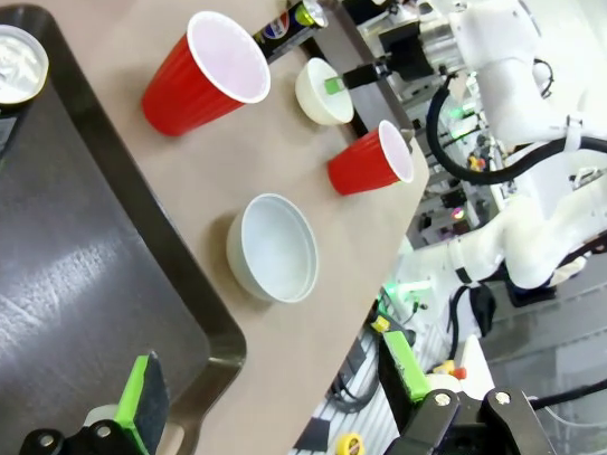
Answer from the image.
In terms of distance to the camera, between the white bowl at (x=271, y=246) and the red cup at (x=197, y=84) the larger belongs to the white bowl.
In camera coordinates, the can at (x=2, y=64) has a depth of 174 mm.
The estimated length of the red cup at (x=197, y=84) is 119 mm.
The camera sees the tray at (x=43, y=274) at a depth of 262 mm.
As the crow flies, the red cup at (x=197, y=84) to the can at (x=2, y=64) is 176 mm.
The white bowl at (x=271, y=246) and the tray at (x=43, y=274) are 259 mm apart.
